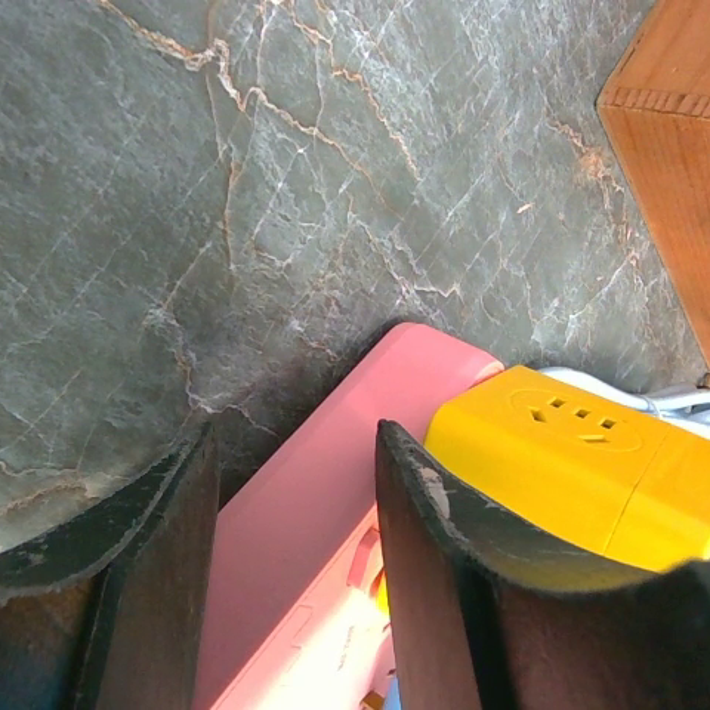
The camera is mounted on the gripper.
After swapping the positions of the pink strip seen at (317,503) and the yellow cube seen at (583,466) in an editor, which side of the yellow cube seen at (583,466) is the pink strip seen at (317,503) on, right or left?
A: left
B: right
B
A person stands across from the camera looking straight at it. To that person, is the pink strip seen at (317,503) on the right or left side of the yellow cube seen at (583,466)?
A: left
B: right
B
